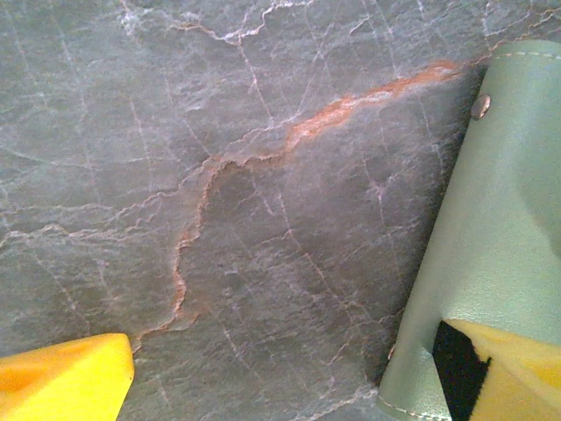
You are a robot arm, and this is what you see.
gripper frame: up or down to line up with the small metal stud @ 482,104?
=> Up
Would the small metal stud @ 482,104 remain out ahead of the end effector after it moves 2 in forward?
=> No
